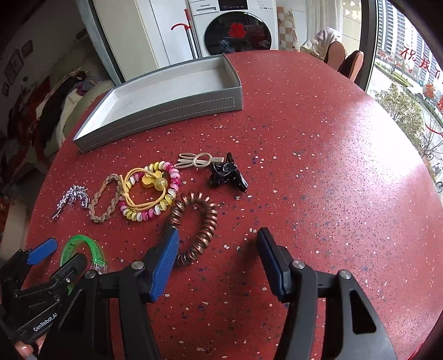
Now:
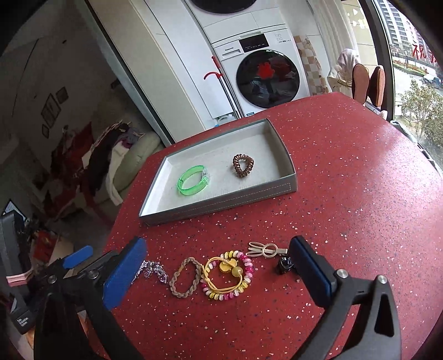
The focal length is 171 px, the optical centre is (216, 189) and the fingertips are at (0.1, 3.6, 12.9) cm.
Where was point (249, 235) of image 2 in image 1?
[181, 147]
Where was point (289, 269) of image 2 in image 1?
[226, 178]
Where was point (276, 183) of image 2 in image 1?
[216, 94]
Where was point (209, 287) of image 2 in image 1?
[127, 204]
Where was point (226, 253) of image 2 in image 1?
[151, 164]
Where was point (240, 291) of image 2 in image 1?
[162, 208]
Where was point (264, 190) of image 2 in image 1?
[202, 102]
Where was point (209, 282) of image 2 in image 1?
[127, 197]
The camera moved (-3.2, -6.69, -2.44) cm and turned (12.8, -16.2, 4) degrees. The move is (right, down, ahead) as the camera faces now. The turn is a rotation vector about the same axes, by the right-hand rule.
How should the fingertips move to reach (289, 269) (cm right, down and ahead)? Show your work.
Match in image 1: (226, 178)
Lens distortion: too large to triangulate
Depth ≈ 16.3 cm
Right of the camera ≈ 8.1 cm
Down from the camera ≈ 8.9 cm
From the fingertips = (right, down, depth) − fingertips = (8.1, 8.9, 16.3) − (0.1, 3.6, 12.9) = (8.0, 5.3, 3.4) cm
Between the fingers? no
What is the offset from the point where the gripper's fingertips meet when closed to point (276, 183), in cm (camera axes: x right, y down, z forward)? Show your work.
Match in image 1: (216, 94)
Lens distortion: too large to triangulate
Depth ≈ 22.9 cm
Right of the camera ≈ 8.3 cm
Down from the camera ≈ -0.8 cm
From the fingertips = (right, down, depth) − fingertips = (8.3, -0.8, 22.9) − (0.1, 3.6, 12.9) = (8.2, -4.4, 10.0) cm
Between the fingers? no
